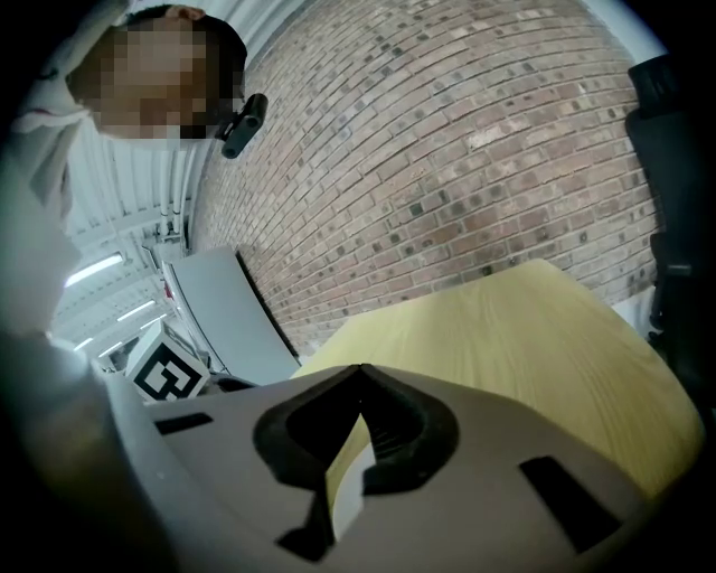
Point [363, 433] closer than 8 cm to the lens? No
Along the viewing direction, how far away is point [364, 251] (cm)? Around 71.2 cm.
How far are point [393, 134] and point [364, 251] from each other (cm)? They're about 46.3 cm apart.
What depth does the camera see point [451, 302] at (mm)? I'd say 352 mm.
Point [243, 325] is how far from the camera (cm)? The camera is 109.3 cm from point [243, 325].
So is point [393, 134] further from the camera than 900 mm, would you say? No
